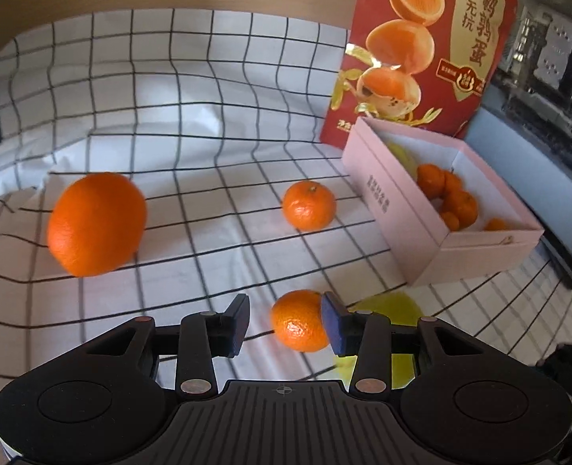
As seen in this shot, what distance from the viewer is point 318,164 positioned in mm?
358

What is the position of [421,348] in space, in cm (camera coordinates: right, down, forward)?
(4.1, 3.5, 7.9)

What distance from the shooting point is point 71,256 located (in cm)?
15.1

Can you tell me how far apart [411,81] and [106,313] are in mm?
399

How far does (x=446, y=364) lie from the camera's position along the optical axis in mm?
64

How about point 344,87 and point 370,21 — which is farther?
point 344,87

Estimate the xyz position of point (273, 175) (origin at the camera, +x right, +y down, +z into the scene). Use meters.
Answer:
(-0.014, -0.061, 0.320)

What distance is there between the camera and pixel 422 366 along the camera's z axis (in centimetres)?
7.5

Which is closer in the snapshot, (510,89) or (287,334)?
(287,334)

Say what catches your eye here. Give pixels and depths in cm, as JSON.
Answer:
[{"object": "mandarin", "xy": [300, 320], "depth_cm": 16.7}]

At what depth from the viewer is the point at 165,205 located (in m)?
0.256

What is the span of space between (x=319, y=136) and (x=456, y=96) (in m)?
0.210

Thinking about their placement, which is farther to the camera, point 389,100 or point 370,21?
point 389,100

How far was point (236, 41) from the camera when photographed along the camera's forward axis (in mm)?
300

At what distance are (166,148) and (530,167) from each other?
50.8 centimetres

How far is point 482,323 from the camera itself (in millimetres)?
230

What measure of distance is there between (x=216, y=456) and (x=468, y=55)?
0.457 metres

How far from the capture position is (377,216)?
0.969ft
